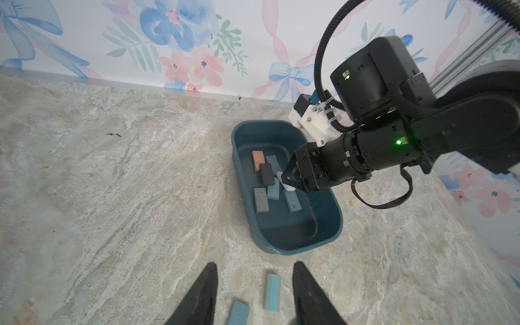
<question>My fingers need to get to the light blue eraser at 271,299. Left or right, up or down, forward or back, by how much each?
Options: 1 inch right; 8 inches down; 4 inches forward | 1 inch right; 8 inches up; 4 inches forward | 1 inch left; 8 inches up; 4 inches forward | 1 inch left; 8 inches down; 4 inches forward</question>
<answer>1 inch right; 8 inches down; 4 inches forward</answer>
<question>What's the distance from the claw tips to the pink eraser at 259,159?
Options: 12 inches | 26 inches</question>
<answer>12 inches</answer>
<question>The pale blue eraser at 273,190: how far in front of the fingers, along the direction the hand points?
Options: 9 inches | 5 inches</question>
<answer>9 inches</answer>
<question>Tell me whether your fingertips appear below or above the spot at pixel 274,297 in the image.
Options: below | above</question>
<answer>above</answer>
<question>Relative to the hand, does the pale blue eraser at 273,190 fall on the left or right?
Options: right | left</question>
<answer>right</answer>
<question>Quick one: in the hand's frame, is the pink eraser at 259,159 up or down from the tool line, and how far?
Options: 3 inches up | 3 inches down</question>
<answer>3 inches down</answer>
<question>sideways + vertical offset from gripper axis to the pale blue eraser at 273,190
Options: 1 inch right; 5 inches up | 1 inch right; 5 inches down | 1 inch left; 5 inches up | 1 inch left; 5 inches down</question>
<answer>1 inch right; 5 inches down</answer>
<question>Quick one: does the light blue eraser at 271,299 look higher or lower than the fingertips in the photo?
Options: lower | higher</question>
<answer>lower</answer>
